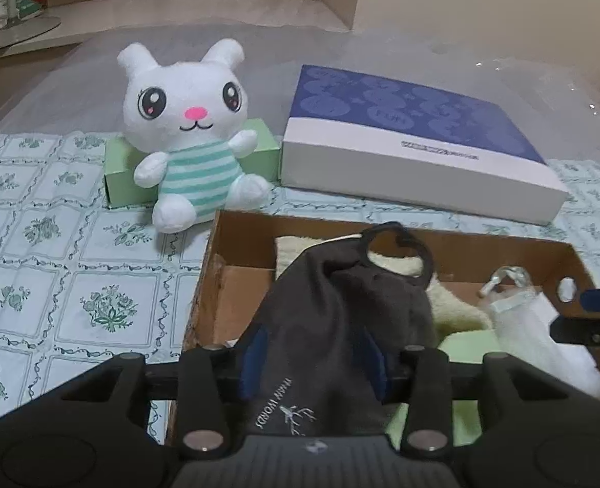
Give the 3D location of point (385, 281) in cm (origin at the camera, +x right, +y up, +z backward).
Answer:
(5.2, -2.3, -23.0)

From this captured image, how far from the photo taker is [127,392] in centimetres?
7.4

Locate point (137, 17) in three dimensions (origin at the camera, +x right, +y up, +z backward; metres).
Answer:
(-0.578, 0.786, -1.080)

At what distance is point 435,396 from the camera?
7.4 centimetres

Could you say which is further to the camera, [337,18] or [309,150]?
[337,18]

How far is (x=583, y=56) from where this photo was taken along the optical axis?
1.099 meters

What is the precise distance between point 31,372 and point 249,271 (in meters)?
0.206

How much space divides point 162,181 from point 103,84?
0.410 m

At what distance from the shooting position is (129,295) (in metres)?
0.296

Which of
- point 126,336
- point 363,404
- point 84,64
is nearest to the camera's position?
point 363,404

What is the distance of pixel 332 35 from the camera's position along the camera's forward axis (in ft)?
3.059

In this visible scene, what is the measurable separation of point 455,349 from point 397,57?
0.845 meters

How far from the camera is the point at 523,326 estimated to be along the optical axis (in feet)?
0.868

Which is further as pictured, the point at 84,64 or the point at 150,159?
the point at 84,64

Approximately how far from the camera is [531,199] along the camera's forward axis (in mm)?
403

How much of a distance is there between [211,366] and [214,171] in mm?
265

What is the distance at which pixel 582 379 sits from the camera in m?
0.225

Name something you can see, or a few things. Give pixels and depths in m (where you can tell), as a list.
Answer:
- dark grey cloth mask (336,318): 0.223 m
- open cardboard box (219,247)
- floral cloth (19,282): 0.280 m
- white plush bunny (188,139): 0.315 m
- small green carton (119,175): 0.347 m
